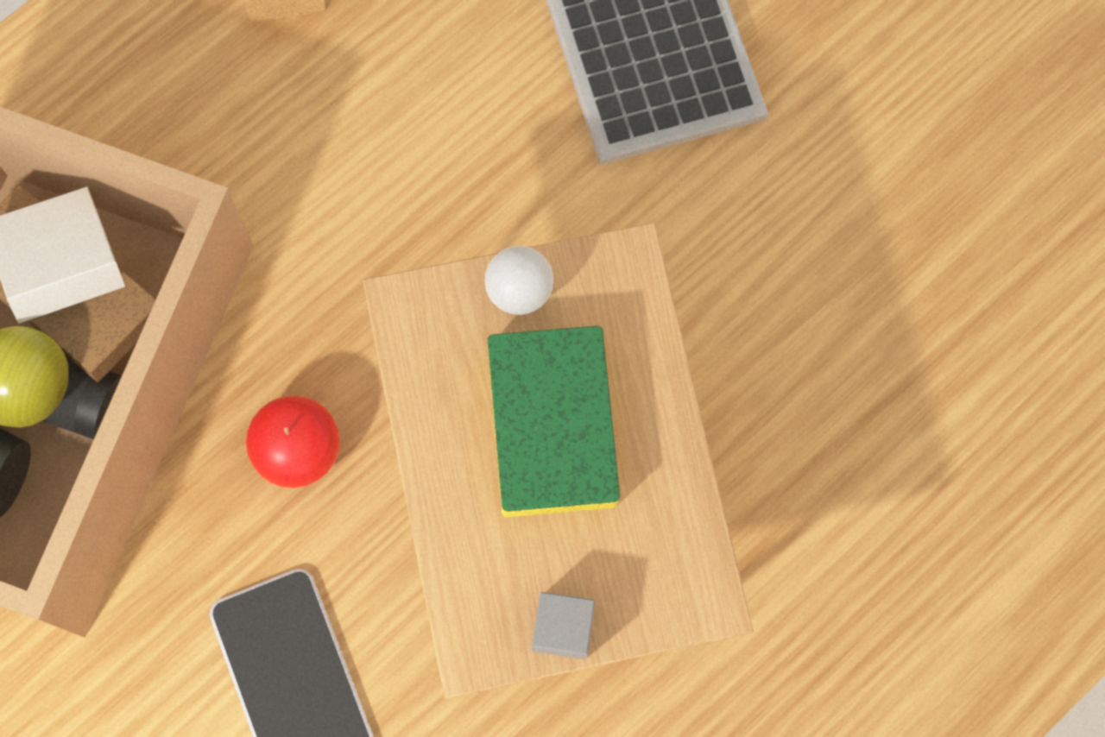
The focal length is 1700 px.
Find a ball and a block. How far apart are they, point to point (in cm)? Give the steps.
Ball: at (519, 280), depth ≈ 103.6 cm
Block: at (563, 626), depth ≈ 99.4 cm
Gap across the image ≈ 20.7 cm
Depth gap = 103.6 - 99.4 = 4.2 cm
Straight-line distance = √(gap across the image² + depth gap²) = √(20.7² + 4.2²) = 21.1 cm
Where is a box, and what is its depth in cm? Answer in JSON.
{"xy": [55, 255], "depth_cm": 111.4}
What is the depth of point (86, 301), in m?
1.145
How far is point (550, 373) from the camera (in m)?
1.038
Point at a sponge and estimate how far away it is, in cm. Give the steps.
Pixel: (552, 421)
Opposite edges: (545, 330), (561, 511)
Span in the image = √((561 - 545)² + (511 - 330)²) = 182 px
Physical span ≈ 11.3 cm
Distance from the camera = focal length × physical span / span in the image = 1700 × 11.3 / 182 = 105.5 cm
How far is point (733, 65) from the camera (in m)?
1.256
